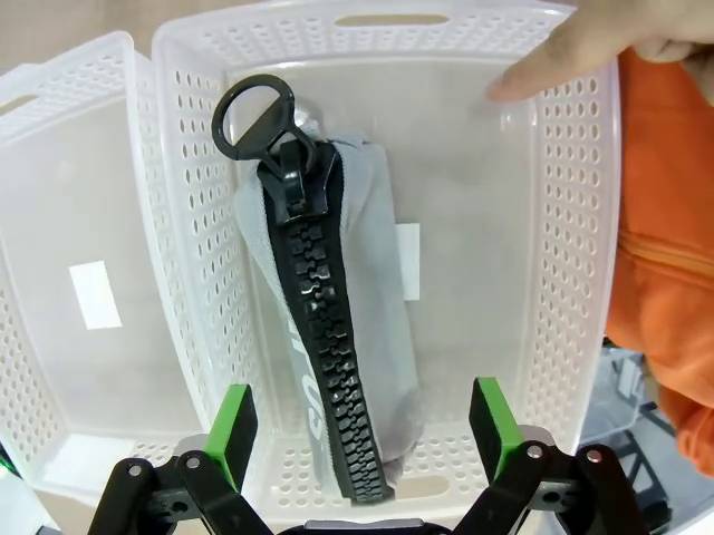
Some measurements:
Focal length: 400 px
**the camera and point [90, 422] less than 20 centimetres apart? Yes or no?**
No.

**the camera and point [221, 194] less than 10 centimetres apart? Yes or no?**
No.

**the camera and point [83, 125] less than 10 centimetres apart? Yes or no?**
No.

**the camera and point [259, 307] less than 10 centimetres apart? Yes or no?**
No.

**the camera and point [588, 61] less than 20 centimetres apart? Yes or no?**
Yes.

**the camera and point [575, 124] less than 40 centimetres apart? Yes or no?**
Yes.

